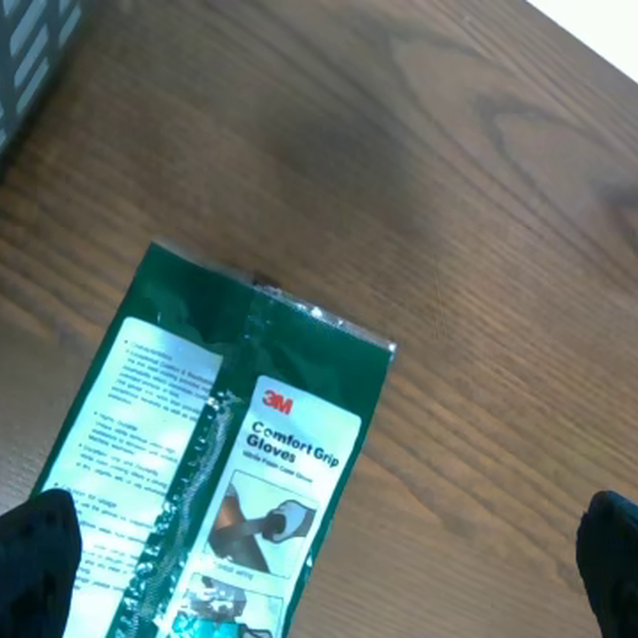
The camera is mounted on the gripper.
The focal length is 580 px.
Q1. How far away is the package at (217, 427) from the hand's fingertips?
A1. approx 0.182 m

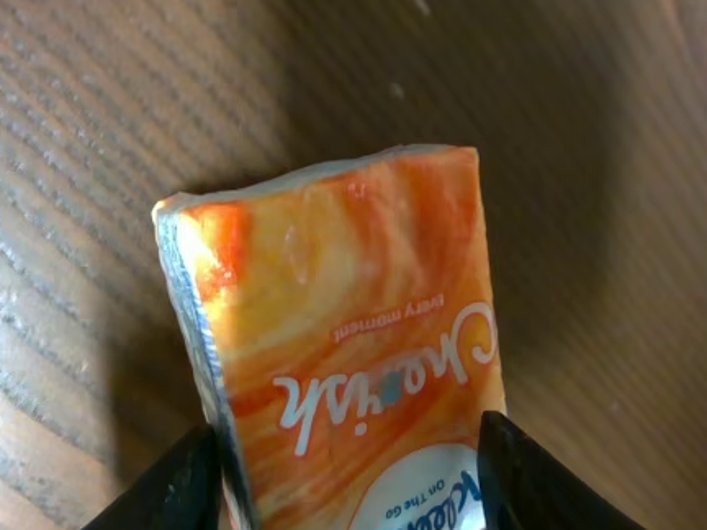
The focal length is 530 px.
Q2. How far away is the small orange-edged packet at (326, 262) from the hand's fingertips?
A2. approx 0.039 m

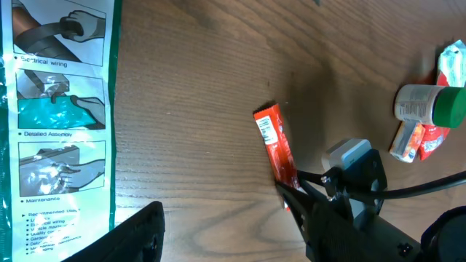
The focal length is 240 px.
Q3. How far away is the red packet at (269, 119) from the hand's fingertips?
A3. approx 0.183 m

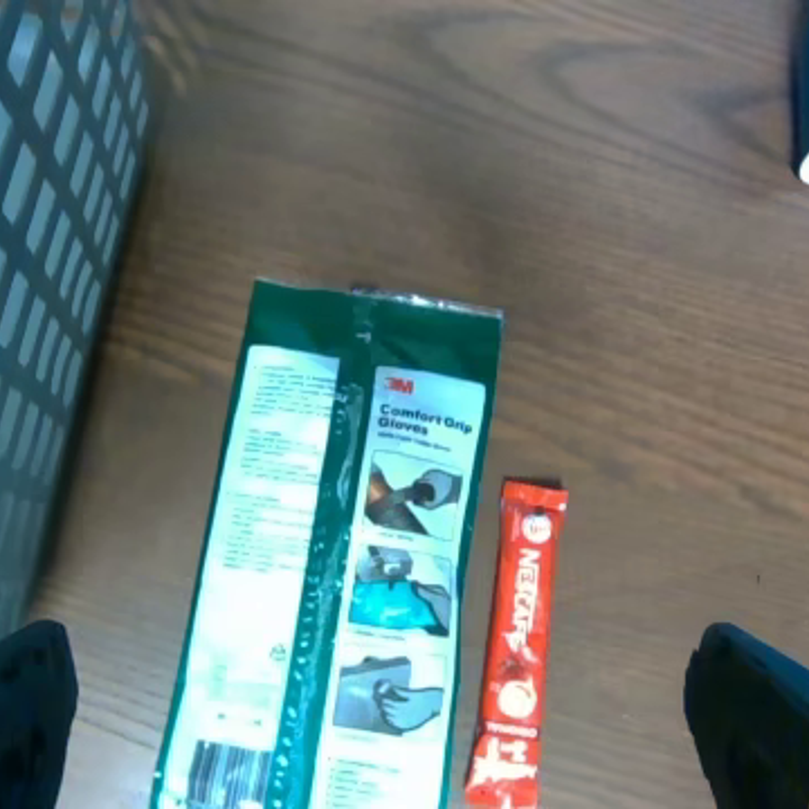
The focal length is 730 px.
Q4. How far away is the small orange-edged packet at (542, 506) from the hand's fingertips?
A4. approx 0.298 m

